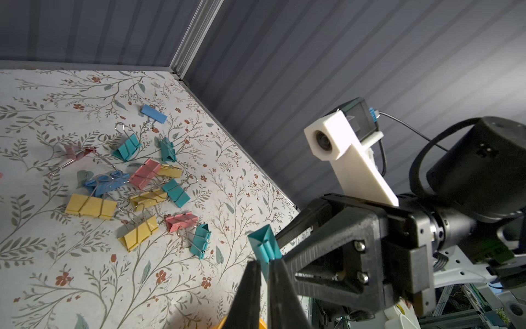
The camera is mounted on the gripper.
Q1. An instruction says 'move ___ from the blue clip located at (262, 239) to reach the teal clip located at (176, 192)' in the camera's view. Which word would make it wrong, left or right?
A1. Right.

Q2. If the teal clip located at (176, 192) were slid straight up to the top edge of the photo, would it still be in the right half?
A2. No.

